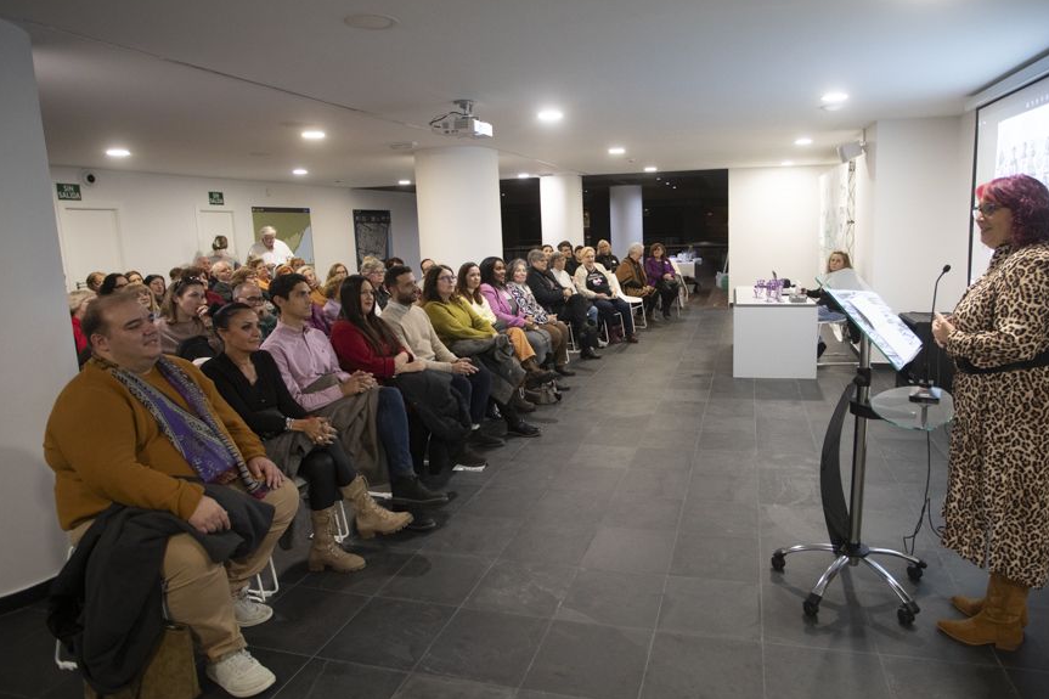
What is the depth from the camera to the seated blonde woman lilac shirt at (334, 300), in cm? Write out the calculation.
Edges: (337, 271), (328, 322)
Physical size across the view ≈ 39.2 cm
Size in pixels = √((337 − 328)² + (322 − 271)²) = 52 px
Focal length ≈ 690 px
Depth = focal length × physical size / size in pixels = 690 × 39.2 / 52 = 520.2 cm
